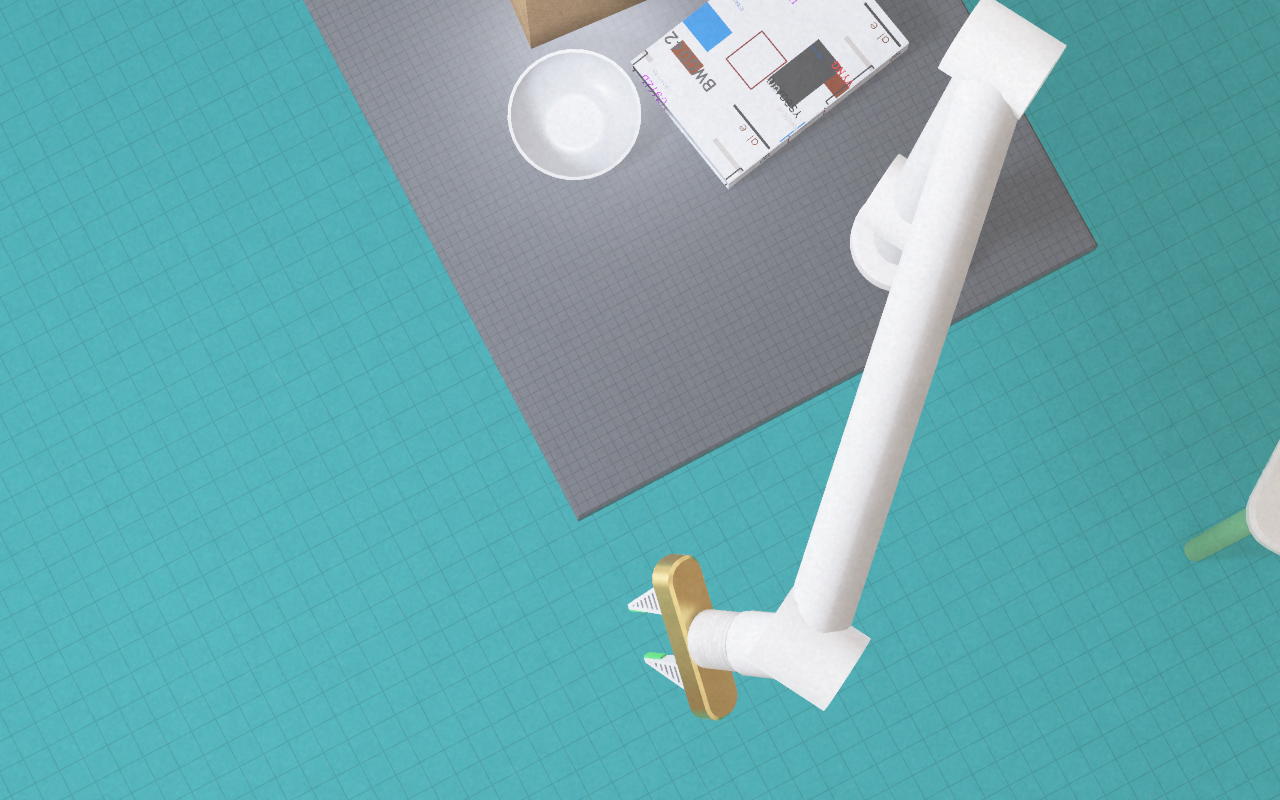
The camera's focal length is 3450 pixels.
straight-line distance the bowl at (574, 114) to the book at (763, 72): 0.19 m
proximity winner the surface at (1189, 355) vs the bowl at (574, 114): the bowl at (574, 114)
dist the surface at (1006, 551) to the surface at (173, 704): 1.03 m
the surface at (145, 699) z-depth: 4.18 m
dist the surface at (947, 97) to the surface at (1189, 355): 1.37 m
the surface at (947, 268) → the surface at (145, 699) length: 1.62 m
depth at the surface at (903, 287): 2.90 m
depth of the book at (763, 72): 3.32 m
